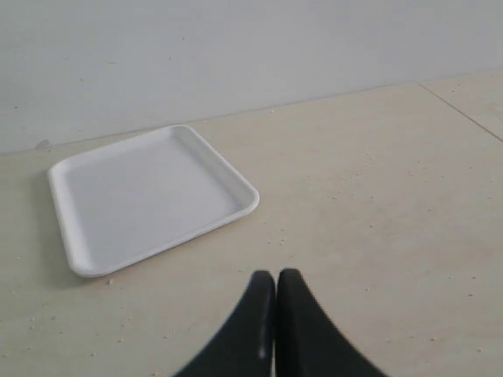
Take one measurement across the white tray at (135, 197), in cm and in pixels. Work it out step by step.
Real size ≈ 19.7 cm
Opposite edges: (60, 225), (231, 168)
Apparent size = sqrt((231 - 60)^2 + (225 - 168)^2) = 180 px
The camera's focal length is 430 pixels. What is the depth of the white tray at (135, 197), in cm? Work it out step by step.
Depth = focal length * real size / apparent size = 430 * 19.7 / 180 = 47.1 cm
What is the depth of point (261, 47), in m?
0.630
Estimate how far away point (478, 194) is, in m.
0.448
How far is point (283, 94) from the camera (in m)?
0.682
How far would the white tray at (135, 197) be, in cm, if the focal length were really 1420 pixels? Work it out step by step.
Depth = focal length * real size / apparent size = 1420 * 19.7 / 180 = 155.4 cm
